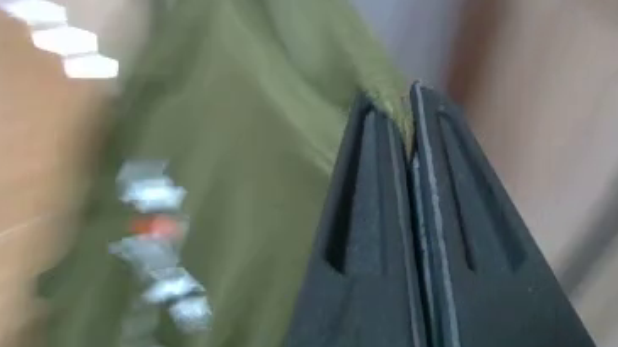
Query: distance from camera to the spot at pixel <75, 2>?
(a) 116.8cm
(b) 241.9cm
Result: (a)
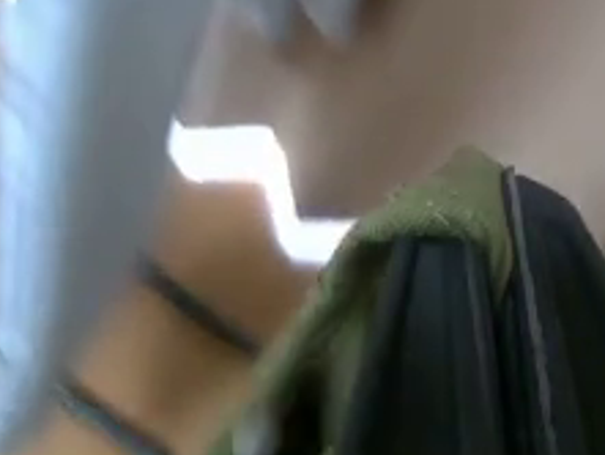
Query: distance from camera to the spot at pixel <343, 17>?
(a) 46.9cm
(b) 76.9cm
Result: (b)
